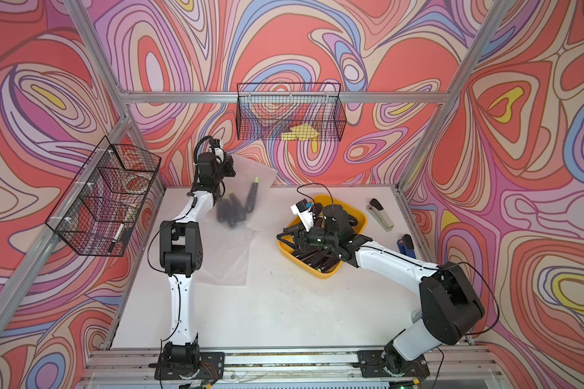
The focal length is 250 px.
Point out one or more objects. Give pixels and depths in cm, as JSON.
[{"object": "grey black stapler", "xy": [374, 208], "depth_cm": 110.4}, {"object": "aluminium base rail", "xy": [102, 368], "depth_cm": 75.8}]
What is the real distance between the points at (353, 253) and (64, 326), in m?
0.80
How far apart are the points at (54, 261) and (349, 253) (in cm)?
76.3
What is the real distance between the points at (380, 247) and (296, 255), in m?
0.39
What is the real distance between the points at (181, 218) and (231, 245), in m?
0.40
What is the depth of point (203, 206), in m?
0.72
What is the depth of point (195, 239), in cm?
61.0
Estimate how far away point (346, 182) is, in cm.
125.7
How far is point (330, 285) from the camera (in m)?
0.91
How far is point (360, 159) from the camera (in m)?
1.16
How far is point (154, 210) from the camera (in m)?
1.19
